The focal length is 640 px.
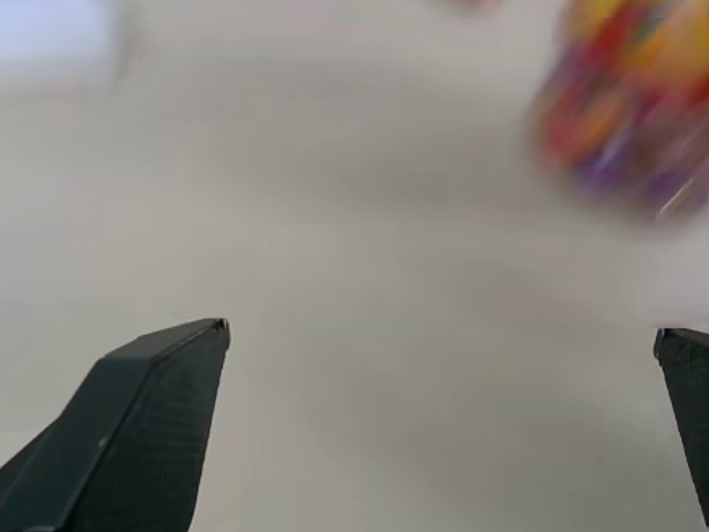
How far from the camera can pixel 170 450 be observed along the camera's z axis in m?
0.08

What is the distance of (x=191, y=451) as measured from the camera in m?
0.09

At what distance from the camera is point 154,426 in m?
0.07

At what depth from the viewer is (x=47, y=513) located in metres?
0.06

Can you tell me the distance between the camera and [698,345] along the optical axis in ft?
0.29

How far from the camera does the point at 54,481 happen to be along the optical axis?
0.06m

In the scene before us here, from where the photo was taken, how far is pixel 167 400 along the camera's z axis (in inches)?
3.05

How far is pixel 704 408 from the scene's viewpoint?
85 millimetres

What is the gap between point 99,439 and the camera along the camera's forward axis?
0.06 m
